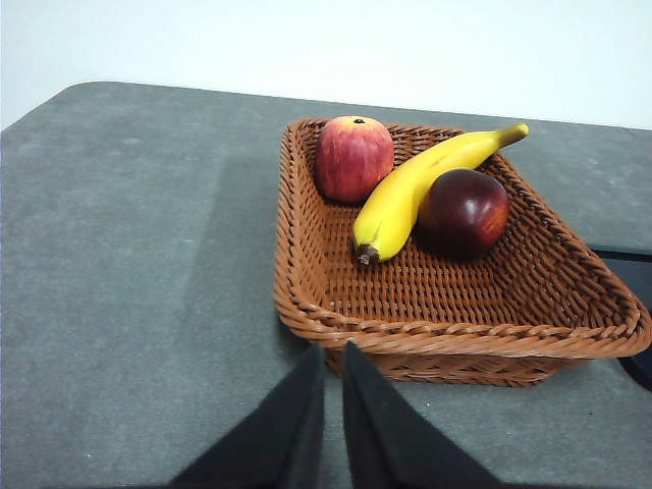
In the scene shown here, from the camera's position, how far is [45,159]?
44.9 centimetres

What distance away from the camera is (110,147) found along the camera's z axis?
0.488m

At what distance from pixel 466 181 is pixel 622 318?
0.453ft

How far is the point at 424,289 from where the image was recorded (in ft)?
1.069

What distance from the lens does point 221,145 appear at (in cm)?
52.6

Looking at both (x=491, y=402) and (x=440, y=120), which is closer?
(x=491, y=402)

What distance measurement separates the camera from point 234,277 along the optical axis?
330mm

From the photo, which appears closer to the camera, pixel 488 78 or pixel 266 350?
pixel 266 350

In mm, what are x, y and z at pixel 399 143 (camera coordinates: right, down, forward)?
(65, -100, 454)

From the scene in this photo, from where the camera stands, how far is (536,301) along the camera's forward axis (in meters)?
0.302

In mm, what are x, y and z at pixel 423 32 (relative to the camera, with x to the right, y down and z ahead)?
(131, -309, 675)

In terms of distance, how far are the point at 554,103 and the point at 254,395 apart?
2.333ft

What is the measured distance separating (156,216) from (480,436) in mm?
293

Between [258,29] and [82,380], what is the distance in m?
0.559

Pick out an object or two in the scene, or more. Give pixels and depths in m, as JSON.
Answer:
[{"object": "banana", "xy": [418, 187], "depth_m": 0.369}, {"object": "red apple", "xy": [354, 157], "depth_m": 0.380}, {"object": "wicker basket", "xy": [458, 326], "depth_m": 0.217}, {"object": "dark red-purple fruit", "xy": [466, 211], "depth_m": 0.328}]

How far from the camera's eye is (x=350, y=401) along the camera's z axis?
0.333 feet

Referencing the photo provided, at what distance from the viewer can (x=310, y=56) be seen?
2.240 ft

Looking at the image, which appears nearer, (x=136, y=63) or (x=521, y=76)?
(x=136, y=63)
